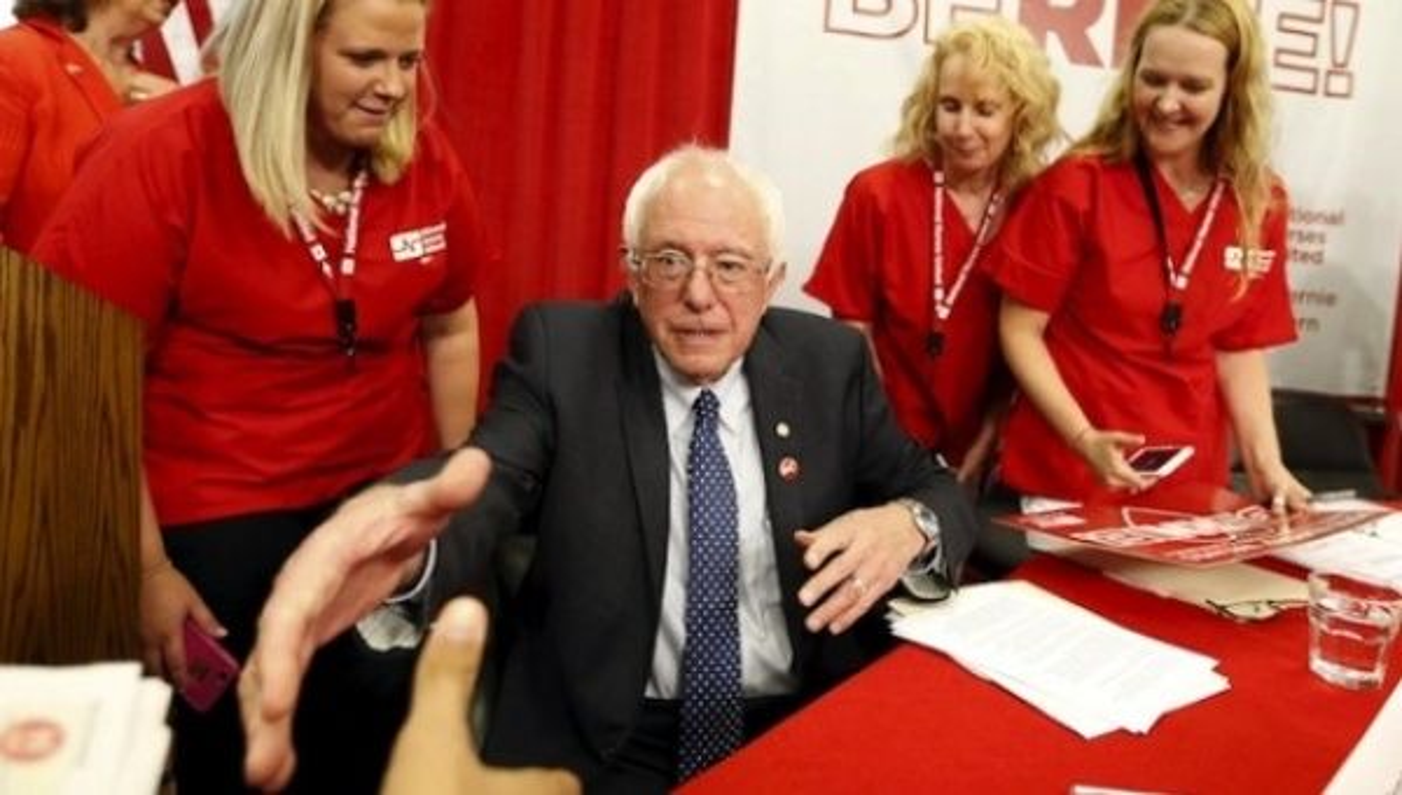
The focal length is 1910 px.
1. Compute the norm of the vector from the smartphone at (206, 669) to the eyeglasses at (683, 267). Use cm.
Best guess: 62 cm.
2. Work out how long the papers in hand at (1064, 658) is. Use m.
0.31 m end to end.
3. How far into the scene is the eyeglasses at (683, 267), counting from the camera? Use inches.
I'd say 77 in.
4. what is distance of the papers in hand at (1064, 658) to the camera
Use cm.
It's about 178 cm away.
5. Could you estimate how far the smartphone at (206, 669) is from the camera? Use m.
It's about 1.84 m away.
